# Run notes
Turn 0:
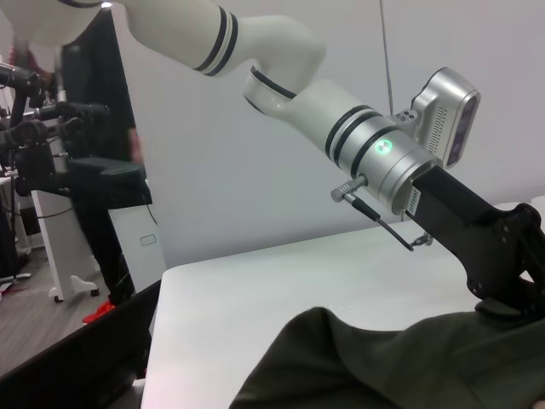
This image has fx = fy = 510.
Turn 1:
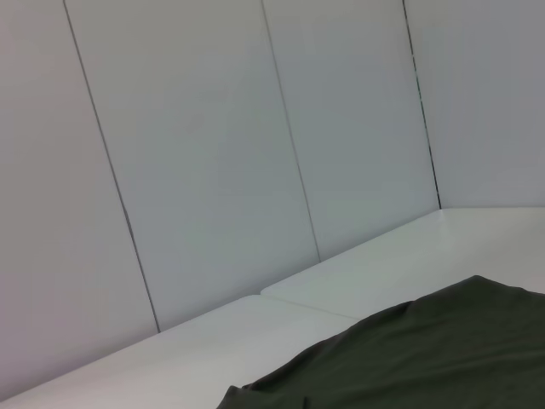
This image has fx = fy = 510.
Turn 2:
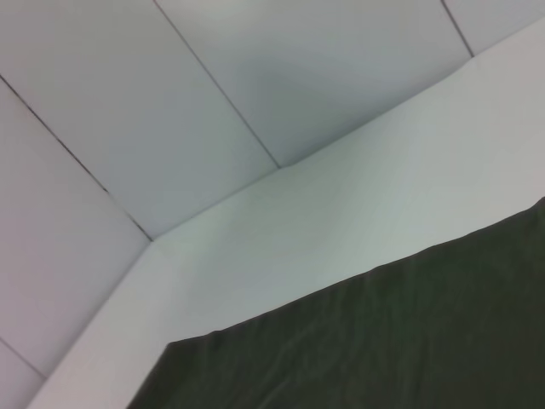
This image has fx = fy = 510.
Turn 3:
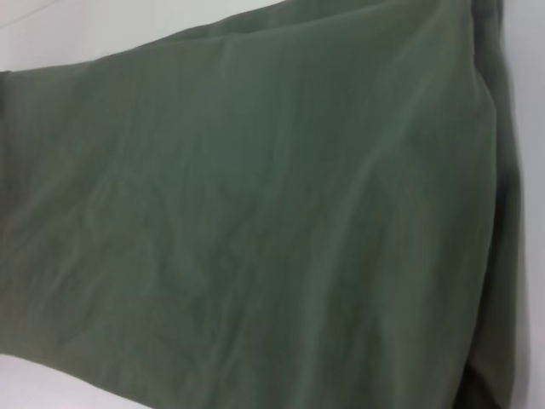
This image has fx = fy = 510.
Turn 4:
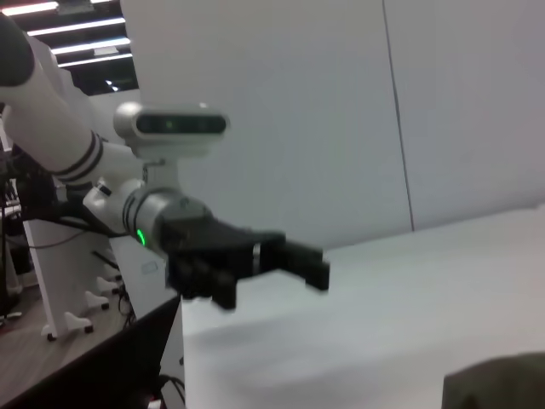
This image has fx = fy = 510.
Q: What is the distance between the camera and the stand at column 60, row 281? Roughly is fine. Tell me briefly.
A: Somewhere near 312 centimetres.
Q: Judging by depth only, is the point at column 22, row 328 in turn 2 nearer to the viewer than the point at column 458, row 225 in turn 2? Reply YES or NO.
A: NO.
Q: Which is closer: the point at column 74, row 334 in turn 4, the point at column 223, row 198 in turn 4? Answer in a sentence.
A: The point at column 223, row 198 in turn 4 is in front.
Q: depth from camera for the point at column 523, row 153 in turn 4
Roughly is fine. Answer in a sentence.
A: It's roughly 89 centimetres from the lens.
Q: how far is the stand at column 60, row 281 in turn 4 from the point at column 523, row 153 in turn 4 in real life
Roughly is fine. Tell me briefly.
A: Estimated: 286 centimetres.
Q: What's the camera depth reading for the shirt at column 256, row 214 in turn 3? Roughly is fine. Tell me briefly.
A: About 27 centimetres.
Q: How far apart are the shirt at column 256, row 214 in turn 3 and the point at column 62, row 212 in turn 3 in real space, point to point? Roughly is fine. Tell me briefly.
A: Best guess: 18 centimetres.
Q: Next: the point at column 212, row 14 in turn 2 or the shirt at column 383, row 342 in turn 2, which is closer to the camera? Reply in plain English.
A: The shirt at column 383, row 342 in turn 2, by the look of it.
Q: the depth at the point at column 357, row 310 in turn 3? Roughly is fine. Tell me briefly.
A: 22 centimetres from the camera.
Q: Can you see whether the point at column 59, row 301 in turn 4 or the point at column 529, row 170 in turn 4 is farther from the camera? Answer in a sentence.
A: The point at column 59, row 301 in turn 4 sits farther back.
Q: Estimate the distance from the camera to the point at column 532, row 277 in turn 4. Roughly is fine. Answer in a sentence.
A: It's roughly 55 centimetres from the lens.
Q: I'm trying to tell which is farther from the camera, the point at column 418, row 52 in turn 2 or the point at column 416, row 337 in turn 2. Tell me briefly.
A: Probably the point at column 418, row 52 in turn 2.
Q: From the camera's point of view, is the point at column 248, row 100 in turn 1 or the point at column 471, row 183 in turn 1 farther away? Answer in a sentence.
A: The point at column 471, row 183 in turn 1 is further.
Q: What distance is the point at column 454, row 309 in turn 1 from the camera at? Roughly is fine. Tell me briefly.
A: Around 70 centimetres.
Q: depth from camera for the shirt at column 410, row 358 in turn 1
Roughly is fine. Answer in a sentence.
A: The depth is 60 centimetres.
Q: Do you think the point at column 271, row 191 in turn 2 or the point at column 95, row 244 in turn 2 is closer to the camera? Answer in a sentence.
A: The nearer one is the point at column 271, row 191 in turn 2.
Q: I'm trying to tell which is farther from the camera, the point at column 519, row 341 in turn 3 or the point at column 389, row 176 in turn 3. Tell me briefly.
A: The point at column 389, row 176 in turn 3, by depth.
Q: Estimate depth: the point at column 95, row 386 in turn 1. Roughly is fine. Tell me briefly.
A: About 77 centimetres.
